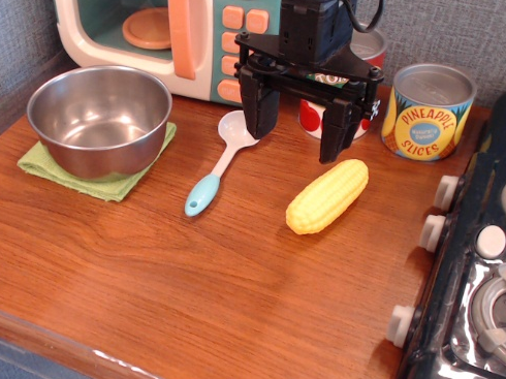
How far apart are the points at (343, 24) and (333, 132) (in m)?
0.064
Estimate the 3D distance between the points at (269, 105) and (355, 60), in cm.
7.1
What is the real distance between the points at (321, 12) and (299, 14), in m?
0.013
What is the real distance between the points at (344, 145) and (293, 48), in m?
0.078
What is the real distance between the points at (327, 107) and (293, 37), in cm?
4.6
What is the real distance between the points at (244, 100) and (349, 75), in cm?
7.9
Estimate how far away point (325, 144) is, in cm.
39.8
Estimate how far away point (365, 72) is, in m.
0.367
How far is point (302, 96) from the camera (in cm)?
39.9
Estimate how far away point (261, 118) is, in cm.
42.8
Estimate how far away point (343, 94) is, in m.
0.377
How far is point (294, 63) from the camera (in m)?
0.378
